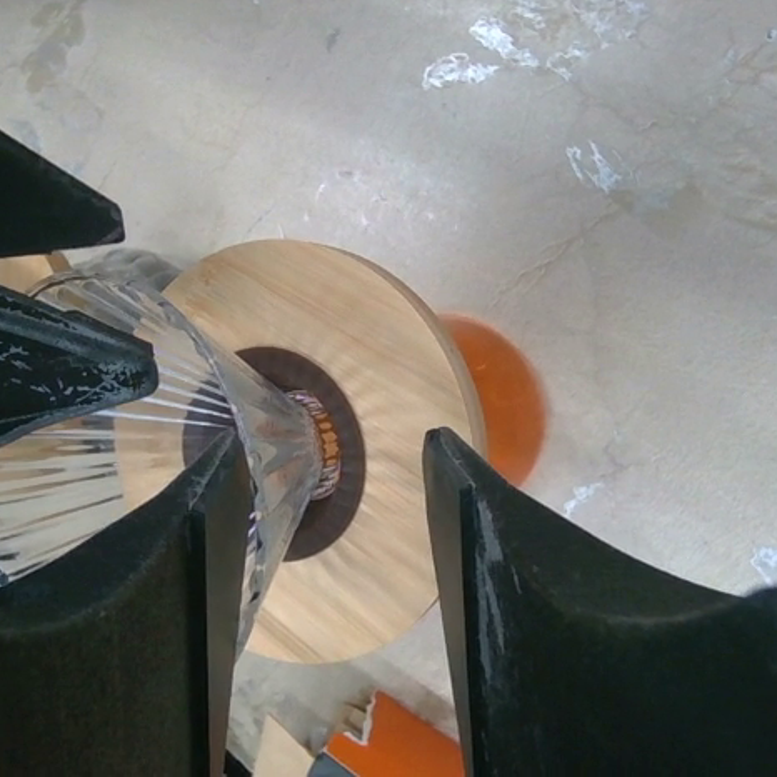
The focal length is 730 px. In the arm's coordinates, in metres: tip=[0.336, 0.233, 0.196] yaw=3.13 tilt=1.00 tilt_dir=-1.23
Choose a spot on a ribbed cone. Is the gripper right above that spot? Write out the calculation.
Ribbed cone: at (57, 484)
Going straight down, the gripper lands at: (405, 503)
Gap right in the picture: about -0.105 m
Gap up in the picture: about 0.004 m
Picture right, in the arm's axes = (cos(yaw), sin(yaw)) = (cos(3.13), sin(3.13)) = (-1.000, 0.012)
Picture up, in the arm's axes = (-sin(yaw), cos(yaw)) = (-0.012, -1.000)
Move = gap right * picture right + gap up * picture up = -0.105 * (-1.000, 0.012) + 0.004 * (-0.012, -1.000) = (0.105, -0.005) m
New position = tip + move = (0.336, 0.233) + (0.105, -0.005) = (0.441, 0.228) m
Distance to move = sqrt(0.105^2 + (-0.005)^2) = 0.105 m
Lined up (within 0.02 m)? 0.105 >= 0.02, so no
